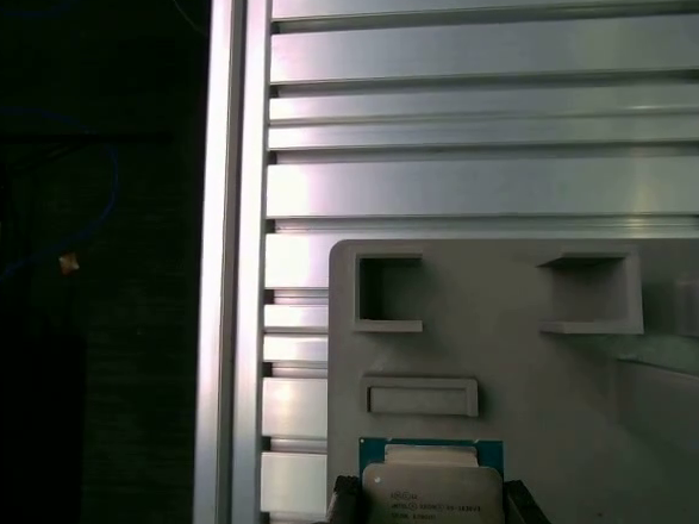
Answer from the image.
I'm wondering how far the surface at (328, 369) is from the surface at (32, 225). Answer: 133 centimeters.
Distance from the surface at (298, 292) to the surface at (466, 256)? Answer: 9 centimeters.
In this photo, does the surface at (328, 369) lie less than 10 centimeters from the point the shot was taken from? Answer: Nope.
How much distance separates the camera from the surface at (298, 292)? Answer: 26 centimeters.
